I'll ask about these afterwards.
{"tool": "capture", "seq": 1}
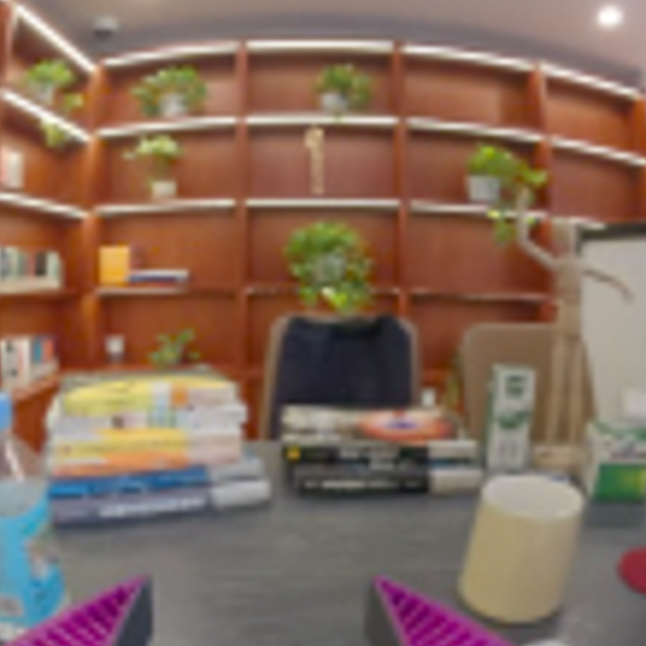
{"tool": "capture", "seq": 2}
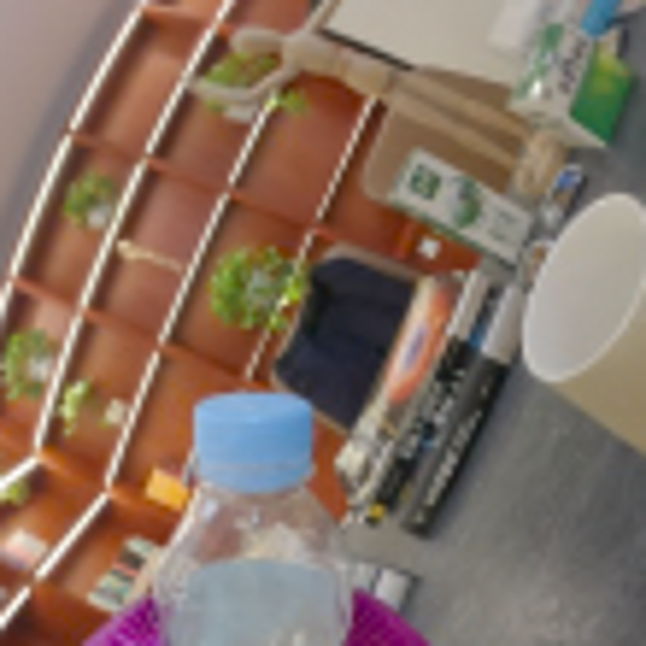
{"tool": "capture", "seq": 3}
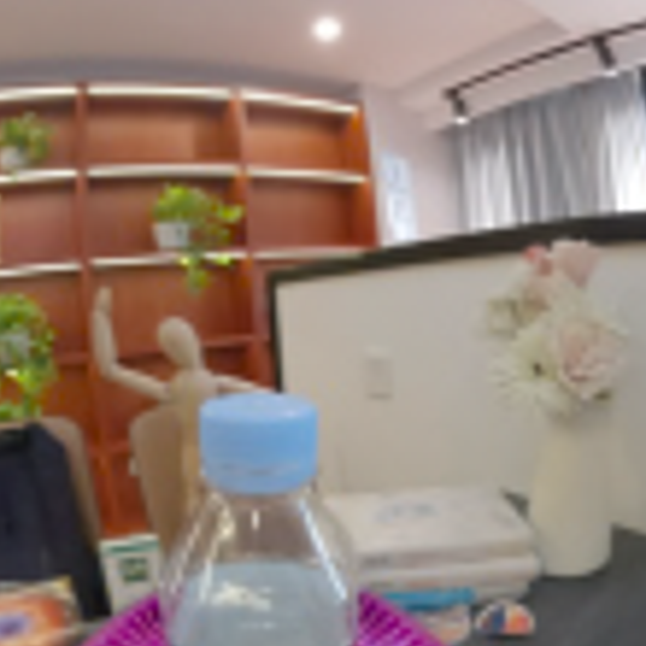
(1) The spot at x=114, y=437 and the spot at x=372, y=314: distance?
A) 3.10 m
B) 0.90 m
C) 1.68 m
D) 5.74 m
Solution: C
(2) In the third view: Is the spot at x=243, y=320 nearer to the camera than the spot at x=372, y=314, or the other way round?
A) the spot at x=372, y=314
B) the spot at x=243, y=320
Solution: A
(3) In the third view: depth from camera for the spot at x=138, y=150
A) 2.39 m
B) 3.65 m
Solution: A
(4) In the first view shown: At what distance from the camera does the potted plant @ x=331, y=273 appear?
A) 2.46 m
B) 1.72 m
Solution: A
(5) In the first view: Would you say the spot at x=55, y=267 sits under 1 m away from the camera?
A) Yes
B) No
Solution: B
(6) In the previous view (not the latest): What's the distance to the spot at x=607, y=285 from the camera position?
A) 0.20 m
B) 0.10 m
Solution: A
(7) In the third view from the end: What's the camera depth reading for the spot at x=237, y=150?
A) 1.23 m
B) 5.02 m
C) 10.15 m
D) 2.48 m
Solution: D
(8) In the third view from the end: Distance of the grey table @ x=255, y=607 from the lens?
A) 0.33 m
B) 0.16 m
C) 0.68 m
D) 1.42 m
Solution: A
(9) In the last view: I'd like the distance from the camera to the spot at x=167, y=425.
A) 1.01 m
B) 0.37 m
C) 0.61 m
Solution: A
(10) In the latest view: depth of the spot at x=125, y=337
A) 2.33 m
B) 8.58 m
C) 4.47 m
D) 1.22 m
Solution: A
